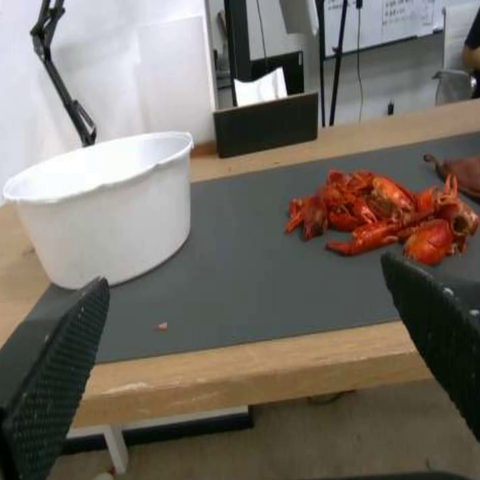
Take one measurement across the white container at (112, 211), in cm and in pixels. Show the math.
Actual span ≈ 18.9 cm
Endpoints: (28, 237), (190, 189)
Span in pixels = sqrt((190 - 28)^2 + (237 - 189)^2) = 169 px
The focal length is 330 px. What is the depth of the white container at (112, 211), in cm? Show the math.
Depth = focal length * actual span / span in pixels = 330 * 18.9 / 169 = 36.9 cm
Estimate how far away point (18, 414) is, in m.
0.065
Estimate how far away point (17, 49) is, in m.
0.786
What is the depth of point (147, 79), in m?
0.799
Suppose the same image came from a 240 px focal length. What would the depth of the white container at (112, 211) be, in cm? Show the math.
Depth = focal length * actual span / span in pixels = 240 * 18.9 / 169 = 26.8 cm
